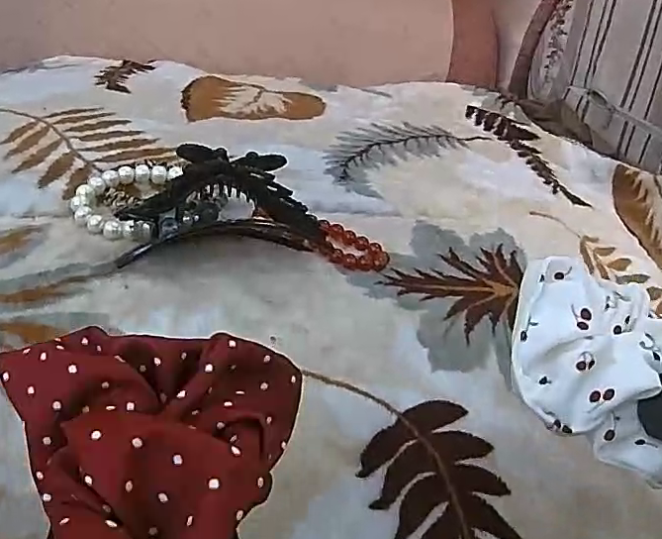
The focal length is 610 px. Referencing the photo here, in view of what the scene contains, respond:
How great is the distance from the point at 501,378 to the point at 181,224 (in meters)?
0.162

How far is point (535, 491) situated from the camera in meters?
0.205

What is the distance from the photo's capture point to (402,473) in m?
0.197

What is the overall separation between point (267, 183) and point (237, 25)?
0.393 metres

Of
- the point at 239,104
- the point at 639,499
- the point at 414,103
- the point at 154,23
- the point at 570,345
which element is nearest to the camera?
the point at 570,345

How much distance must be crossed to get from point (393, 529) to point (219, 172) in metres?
0.176

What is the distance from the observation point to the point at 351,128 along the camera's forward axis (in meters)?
0.496

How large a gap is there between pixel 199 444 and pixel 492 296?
0.825 feet

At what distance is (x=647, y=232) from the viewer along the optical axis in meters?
0.511

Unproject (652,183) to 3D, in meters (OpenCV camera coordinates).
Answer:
(0.322, -0.094, 0.537)

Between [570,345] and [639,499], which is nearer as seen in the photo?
[570,345]

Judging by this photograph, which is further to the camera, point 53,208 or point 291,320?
point 53,208

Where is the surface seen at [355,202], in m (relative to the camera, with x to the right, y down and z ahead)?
(0.016, -0.041, 0.372)

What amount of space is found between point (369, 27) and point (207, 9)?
0.190 meters

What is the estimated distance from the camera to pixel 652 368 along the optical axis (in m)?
0.166

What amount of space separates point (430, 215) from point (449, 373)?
15.8 cm

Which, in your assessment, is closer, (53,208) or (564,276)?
(564,276)

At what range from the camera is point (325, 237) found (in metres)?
0.306

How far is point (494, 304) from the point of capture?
0.319 meters

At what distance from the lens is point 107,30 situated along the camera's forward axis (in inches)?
21.94

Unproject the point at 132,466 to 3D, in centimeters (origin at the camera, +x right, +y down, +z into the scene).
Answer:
(-3.2, 3.2, 9.2)

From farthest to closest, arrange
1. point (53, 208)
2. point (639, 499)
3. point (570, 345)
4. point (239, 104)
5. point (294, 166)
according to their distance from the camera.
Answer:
point (239, 104) → point (294, 166) → point (53, 208) → point (639, 499) → point (570, 345)

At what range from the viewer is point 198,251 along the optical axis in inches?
11.17
